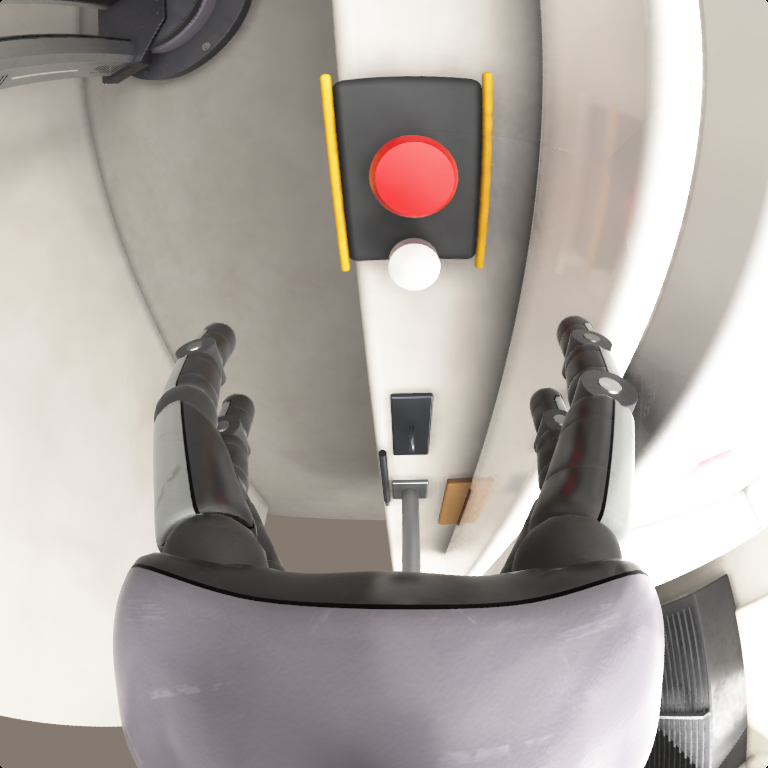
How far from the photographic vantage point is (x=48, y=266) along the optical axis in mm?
565

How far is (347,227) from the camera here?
0.218 m

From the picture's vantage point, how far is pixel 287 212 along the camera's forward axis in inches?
34.38

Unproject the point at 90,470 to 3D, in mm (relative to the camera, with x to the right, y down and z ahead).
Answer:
(-993, 293, 761)

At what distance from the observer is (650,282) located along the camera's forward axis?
0.395 ft

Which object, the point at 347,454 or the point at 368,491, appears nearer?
the point at 347,454

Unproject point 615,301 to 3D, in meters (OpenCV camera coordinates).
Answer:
(0.120, -0.043, 0.136)

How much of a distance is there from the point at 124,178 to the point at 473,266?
1.235 meters

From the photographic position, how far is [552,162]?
16.9 centimetres

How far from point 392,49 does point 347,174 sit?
10.8 cm

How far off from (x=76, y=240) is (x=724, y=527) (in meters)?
2.460

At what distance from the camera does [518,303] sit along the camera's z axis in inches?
11.38

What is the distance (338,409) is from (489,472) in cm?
114.0

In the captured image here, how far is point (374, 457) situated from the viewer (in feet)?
5.723

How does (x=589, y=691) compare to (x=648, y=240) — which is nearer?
(x=589, y=691)

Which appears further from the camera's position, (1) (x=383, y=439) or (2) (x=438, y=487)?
(2) (x=438, y=487)

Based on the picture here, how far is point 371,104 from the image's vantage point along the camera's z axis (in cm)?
15.4

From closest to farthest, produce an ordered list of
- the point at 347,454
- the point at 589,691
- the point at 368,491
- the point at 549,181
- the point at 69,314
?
the point at 589,691
the point at 549,181
the point at 69,314
the point at 347,454
the point at 368,491

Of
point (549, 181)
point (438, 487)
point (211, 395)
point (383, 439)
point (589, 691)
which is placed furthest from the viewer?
point (438, 487)

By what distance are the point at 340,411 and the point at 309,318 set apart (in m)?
0.505

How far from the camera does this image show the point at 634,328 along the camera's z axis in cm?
14.0

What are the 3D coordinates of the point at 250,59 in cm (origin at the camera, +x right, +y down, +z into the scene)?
(-36.7, -89.3, 52.3)

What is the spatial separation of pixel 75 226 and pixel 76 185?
0.150 m
